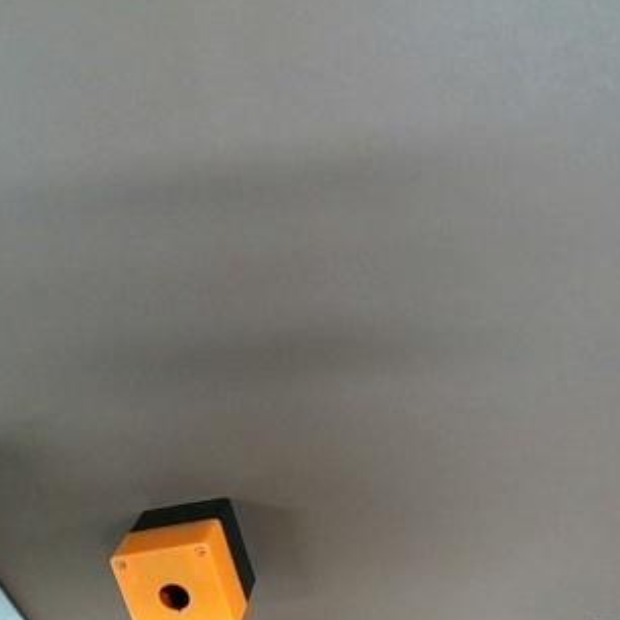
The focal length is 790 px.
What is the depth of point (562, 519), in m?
0.588
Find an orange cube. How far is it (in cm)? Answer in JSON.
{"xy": [183, 576], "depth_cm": 53.9}
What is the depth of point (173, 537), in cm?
54.6
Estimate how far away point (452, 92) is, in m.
0.493
